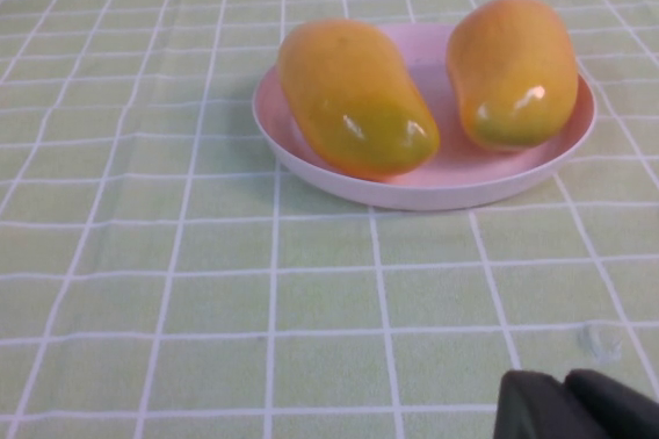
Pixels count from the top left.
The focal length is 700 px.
Sweeping your eyes across from the left edge, would the pink plate at (466, 175) be seen before or after the midpoint?
after

In a left-right mirrored copy of this photo, which side shows the pink plate at (466, 175), left or right?
left

